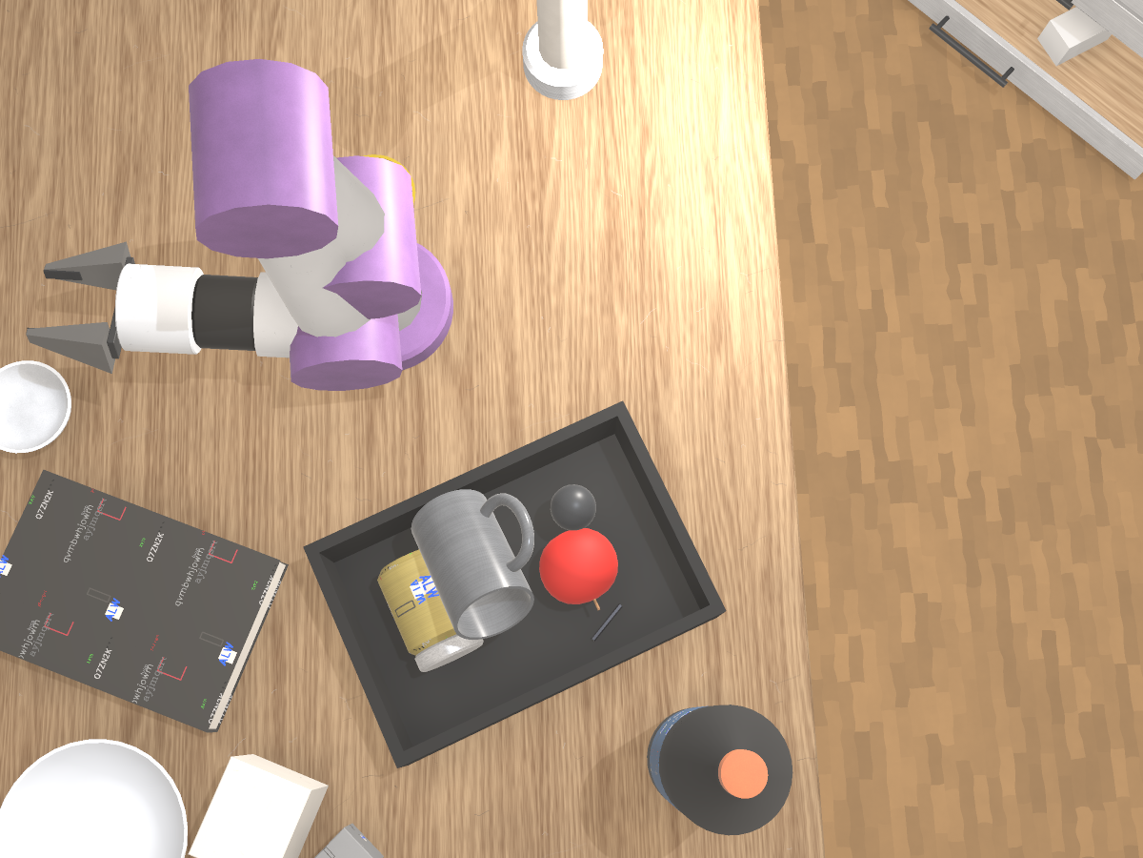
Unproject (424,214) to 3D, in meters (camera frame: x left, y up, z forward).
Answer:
(0.141, 0.206, 1.232)

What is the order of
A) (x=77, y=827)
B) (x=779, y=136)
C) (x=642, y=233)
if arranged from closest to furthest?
(x=77, y=827) → (x=642, y=233) → (x=779, y=136)

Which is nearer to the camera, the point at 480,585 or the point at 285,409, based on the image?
the point at 480,585

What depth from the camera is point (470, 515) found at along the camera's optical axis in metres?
1.052

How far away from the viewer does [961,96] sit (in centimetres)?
211.0

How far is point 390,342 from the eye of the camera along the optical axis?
1.086m

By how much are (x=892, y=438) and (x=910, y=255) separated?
0.990 ft

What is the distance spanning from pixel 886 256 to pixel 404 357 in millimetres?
1119

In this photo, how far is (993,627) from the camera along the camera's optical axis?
1921 millimetres

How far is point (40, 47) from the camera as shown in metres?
1.270

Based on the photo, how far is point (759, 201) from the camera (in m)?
1.235

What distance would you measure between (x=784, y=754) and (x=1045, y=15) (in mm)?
1659

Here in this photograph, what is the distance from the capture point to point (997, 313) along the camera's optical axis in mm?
2029

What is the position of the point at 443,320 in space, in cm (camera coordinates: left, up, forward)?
(11.7, 9.9, 117.4)

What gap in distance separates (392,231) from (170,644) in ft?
1.351

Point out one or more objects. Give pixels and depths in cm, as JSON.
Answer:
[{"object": "ball", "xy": [572, 507], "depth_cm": 109.0}]

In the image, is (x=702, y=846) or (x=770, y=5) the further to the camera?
(x=770, y=5)

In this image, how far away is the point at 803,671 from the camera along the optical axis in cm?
113.7
